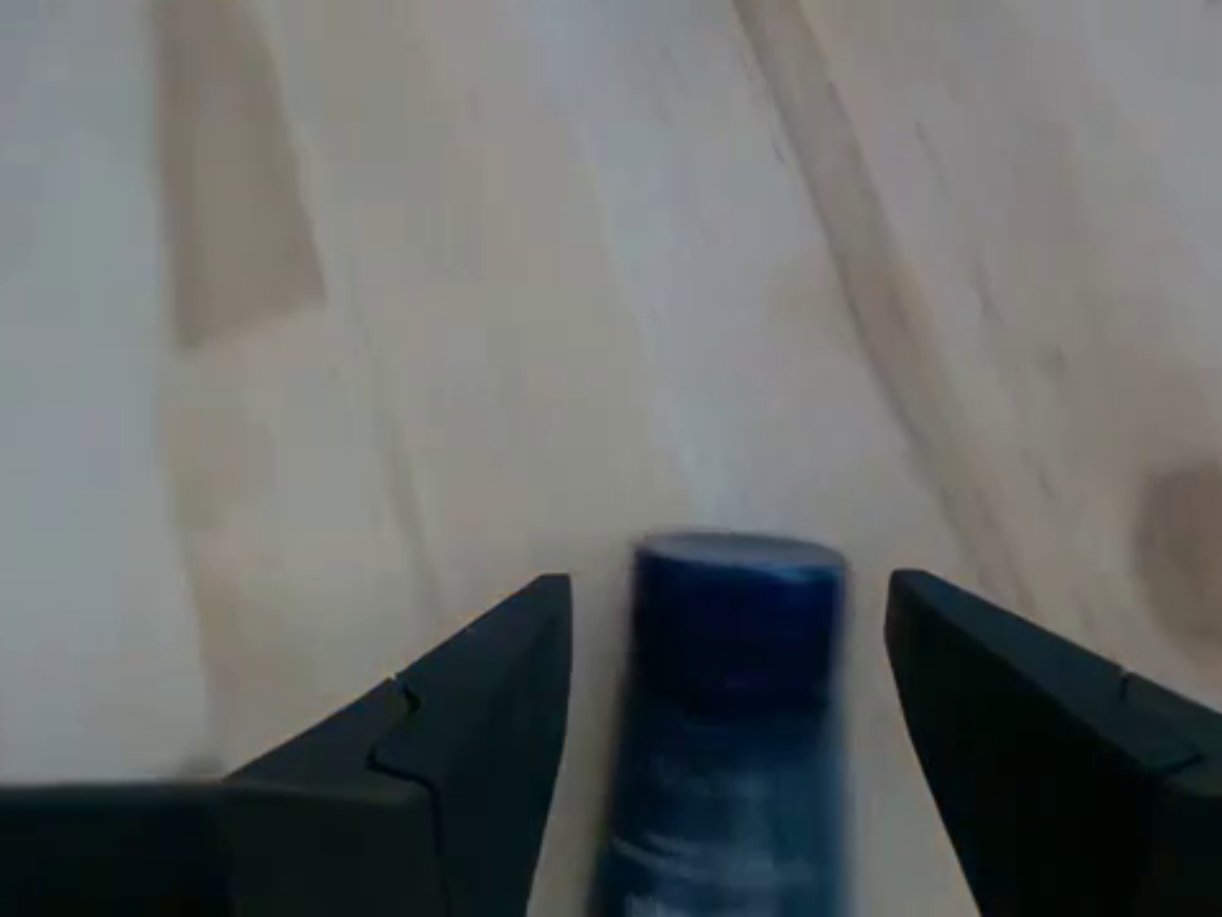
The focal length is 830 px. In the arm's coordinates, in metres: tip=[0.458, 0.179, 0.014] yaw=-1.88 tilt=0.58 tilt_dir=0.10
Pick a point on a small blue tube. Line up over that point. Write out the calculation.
Small blue tube: at (724, 689)
Where the gripper would land: (746, 598)
Offset right in the image ≈ -0.003 m
Offset up in the image ≈ -0.011 m
Image right, in the arm's axes = (cos(yaw), sin(yaw)) = (cos(-1.88), sin(-1.88)) = (-0.304, -0.953)
Image up, in the arm's axes = (-sin(yaw), cos(yaw)) = (0.953, -0.304)
Move = offset right × image right + offset up × image up = -0.003 × (-0.304, -0.953) + (-0.011) × (0.953, -0.304) = (-0.010, 0.006) m
Target = tip + move = (0.458, 0.179) + (-0.010, 0.006) = (0.448, 0.185) m
Distance to move = √((-0.010)² + 0.006²) = 0.012 m
Lined up already (within 0.02 m)? 0.012 < 0.02, so yes
